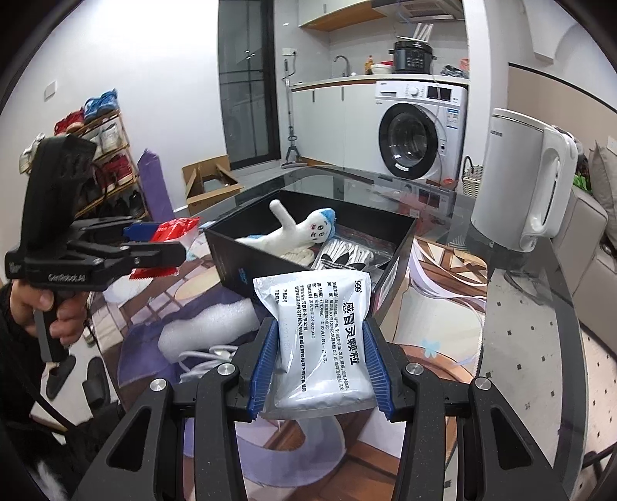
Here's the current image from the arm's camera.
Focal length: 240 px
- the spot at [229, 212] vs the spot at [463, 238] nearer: The spot at [463, 238].
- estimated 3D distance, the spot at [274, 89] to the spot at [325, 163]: 99.5 cm.
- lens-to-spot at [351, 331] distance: 12.1 cm.
